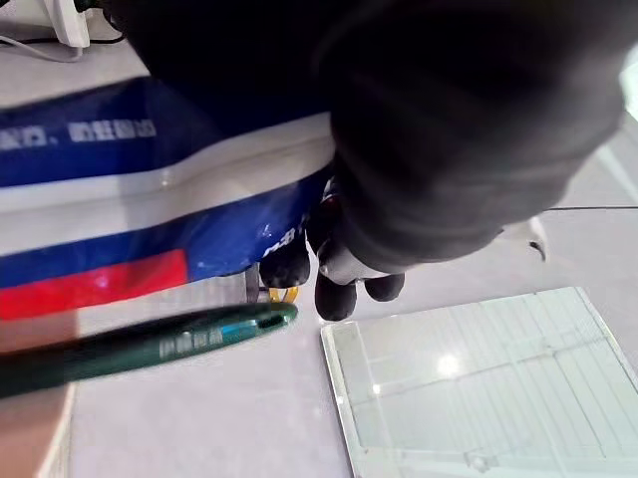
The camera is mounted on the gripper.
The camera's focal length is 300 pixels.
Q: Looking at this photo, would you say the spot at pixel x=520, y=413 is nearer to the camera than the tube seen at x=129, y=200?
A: no
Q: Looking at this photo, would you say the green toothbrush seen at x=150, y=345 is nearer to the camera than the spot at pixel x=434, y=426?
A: yes
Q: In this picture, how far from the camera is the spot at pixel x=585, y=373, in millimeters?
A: That's 476 millimeters.
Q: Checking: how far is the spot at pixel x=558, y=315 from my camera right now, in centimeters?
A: I'd say 52.1 centimeters.
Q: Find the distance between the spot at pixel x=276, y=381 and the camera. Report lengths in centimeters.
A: It's roughly 35.7 centimeters from the lens.
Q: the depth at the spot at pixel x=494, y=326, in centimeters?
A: Approximately 48.0 centimeters.
